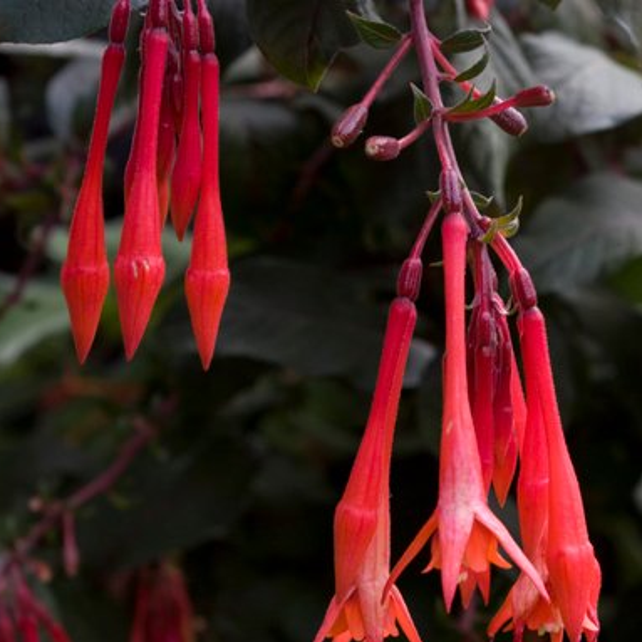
Query: Depth reading at the red flower in background at (369, 523)?
[A] 66 cm
[B] 31 cm
Result: B
Query: How much distance separates the camera from the flower cluster at (470, 418)?
[A] 31 cm
[B] 59 cm
Result: A
Query: Range to the elongated flower tube at (461, 463)?
[A] 31 cm
[B] 56 cm
[C] 103 cm
Result: A
